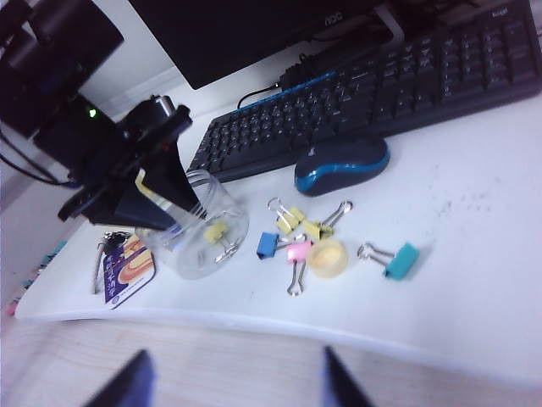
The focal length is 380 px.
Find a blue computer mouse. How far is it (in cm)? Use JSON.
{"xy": [332, 165], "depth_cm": 36.1}
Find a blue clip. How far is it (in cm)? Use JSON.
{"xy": [403, 259], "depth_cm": 26.8}
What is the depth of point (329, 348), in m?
0.328
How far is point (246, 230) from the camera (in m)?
0.412
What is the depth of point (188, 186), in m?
0.374
